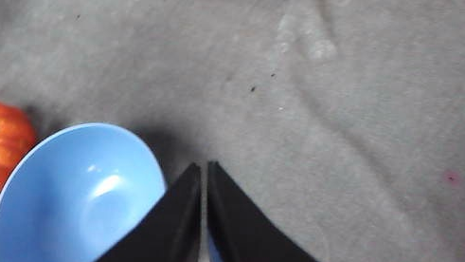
The blue bowl at pixel x=85, y=186 lies to the gripper's left.
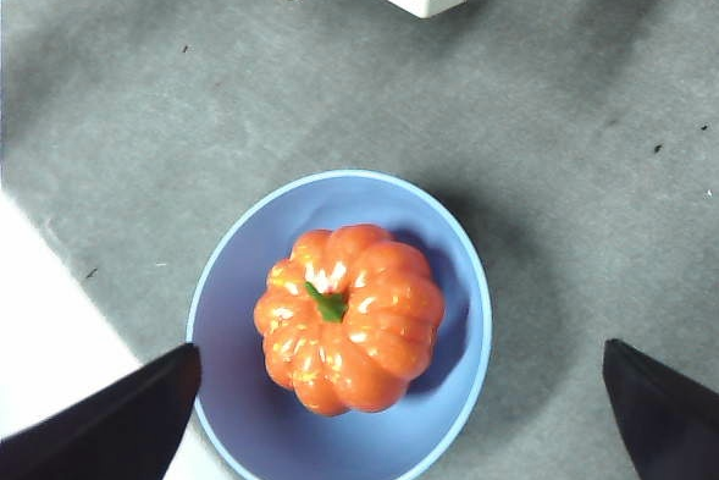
The blue bowl at pixel x=310, y=459 lies to the gripper's left.
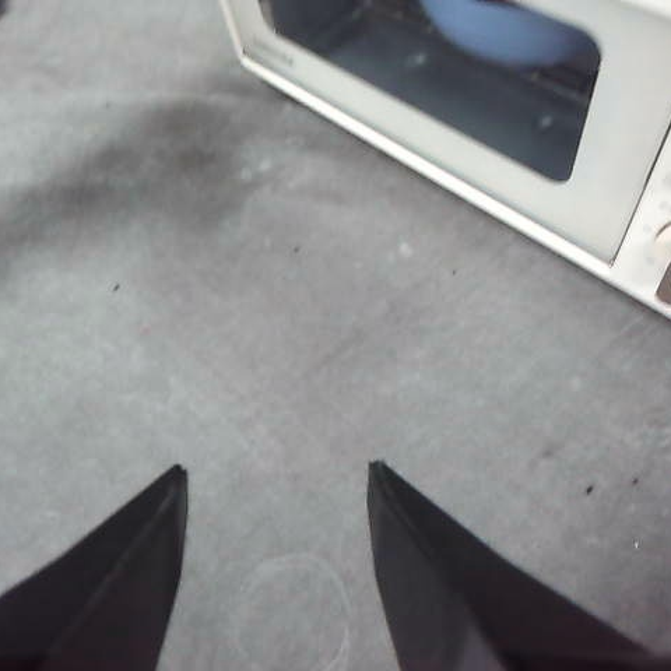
The blue bowl at pixel x=512, y=35 lies to the gripper's right.
